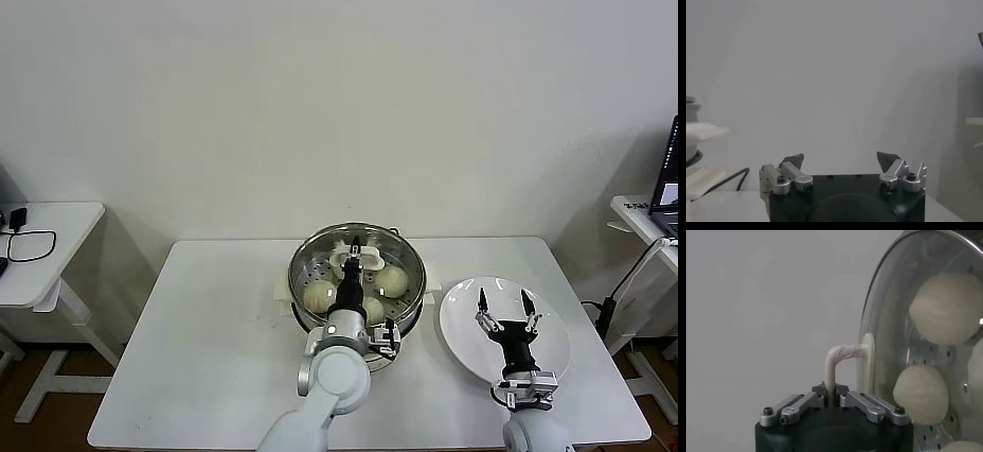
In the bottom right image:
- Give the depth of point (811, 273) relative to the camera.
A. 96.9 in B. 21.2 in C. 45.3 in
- B. 21.2 in
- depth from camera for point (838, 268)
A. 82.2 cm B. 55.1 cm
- B. 55.1 cm
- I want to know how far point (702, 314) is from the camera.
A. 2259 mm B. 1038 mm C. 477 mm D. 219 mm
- C. 477 mm
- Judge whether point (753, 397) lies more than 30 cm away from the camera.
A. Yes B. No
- A. Yes
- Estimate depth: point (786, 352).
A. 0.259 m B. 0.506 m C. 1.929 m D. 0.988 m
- B. 0.506 m
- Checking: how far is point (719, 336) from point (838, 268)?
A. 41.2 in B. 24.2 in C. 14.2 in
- C. 14.2 in
